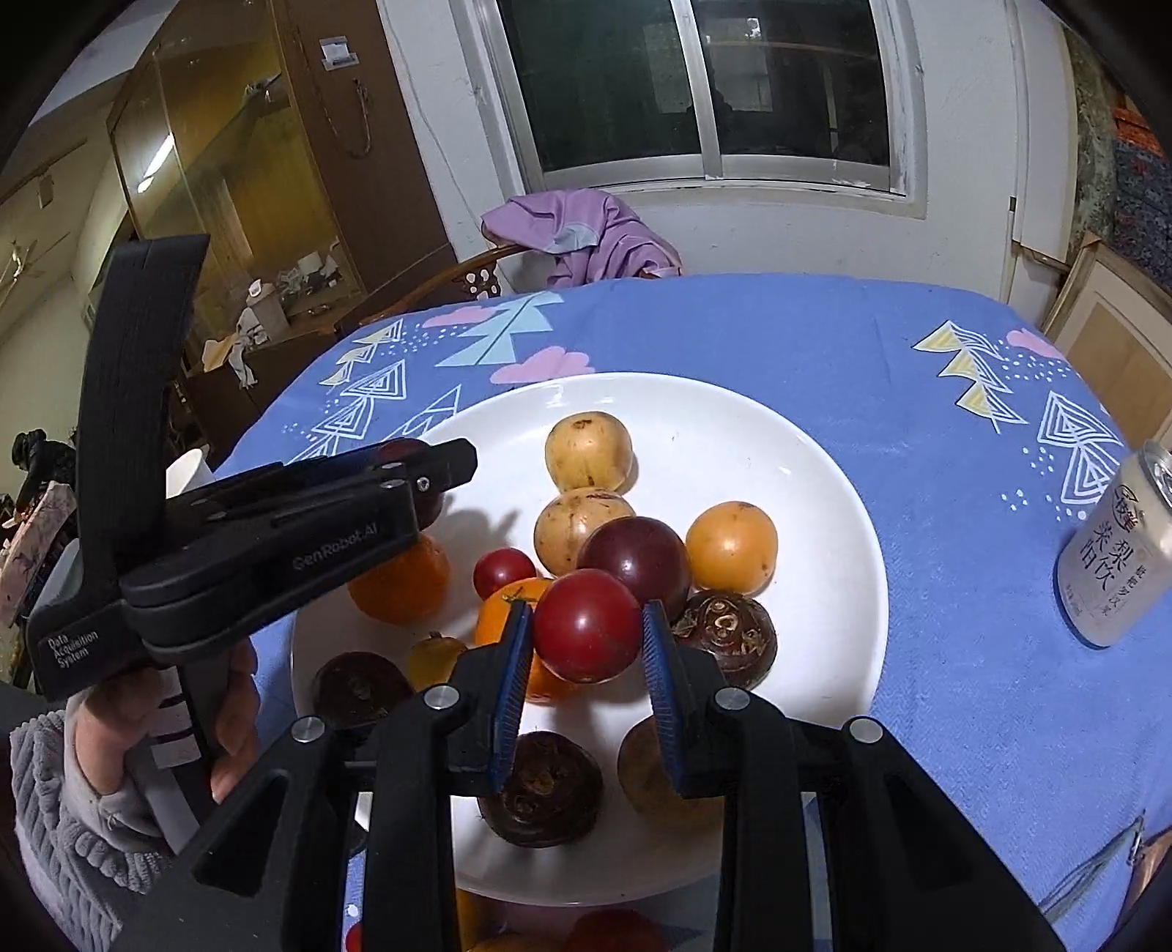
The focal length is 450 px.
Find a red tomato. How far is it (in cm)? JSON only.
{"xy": [586, 636], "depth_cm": 11.2}
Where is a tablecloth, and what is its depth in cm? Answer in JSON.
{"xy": [953, 696], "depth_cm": 12.7}
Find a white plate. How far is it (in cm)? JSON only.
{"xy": [843, 512], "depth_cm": 16.7}
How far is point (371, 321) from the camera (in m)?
0.859
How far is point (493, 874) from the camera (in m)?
0.102
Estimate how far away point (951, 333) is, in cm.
27.7
